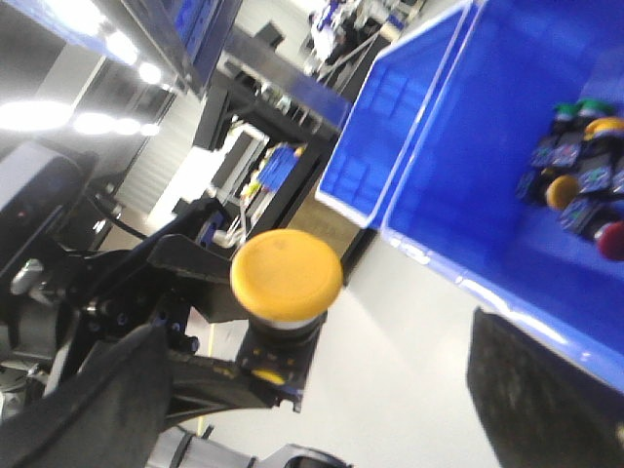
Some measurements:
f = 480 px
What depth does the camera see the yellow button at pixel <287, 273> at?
16.2 cm
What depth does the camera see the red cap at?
42.5 cm
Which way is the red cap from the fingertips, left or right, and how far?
25.9 cm to the right
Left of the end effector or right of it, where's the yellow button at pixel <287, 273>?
left
